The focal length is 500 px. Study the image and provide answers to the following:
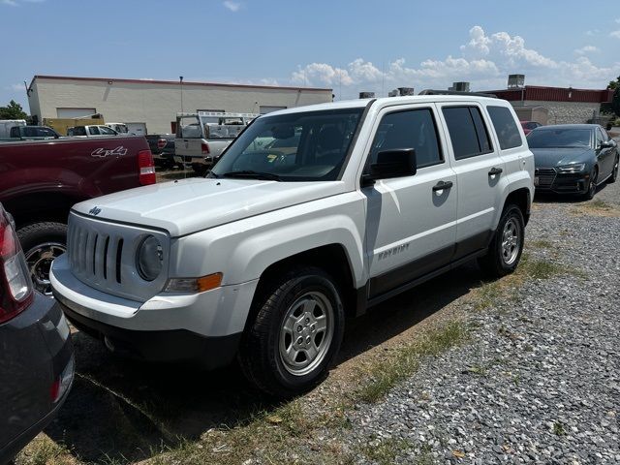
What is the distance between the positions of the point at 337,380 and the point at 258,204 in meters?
1.42

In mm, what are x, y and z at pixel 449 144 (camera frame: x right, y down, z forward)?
(1279, -801, 4539)

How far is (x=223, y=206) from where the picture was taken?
2.91 metres

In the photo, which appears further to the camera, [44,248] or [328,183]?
[44,248]

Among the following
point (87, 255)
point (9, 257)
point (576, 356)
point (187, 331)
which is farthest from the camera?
point (576, 356)

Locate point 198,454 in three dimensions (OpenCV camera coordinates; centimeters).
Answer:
(-62, 123, 274)

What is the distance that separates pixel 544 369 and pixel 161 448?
2.66 m

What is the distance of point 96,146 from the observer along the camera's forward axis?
4.88m

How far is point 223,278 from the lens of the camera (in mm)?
2697

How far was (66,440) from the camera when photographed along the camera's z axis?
2.94 m

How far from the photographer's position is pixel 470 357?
378 cm

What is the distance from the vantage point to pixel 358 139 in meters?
3.67

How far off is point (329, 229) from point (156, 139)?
64.7 ft

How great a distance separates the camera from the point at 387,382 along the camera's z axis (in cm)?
337

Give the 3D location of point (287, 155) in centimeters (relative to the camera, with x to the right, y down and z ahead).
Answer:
(-18, -62, 398)

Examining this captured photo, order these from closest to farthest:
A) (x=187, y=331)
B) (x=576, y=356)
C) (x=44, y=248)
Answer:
(x=187, y=331) → (x=576, y=356) → (x=44, y=248)

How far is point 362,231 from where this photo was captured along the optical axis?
3541mm

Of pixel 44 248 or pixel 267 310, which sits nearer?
pixel 267 310

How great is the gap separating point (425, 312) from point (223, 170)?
234cm

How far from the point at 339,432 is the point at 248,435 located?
1.74 ft

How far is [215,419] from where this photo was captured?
3.10 m

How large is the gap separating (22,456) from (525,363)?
11.0ft

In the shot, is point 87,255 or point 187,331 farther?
point 87,255
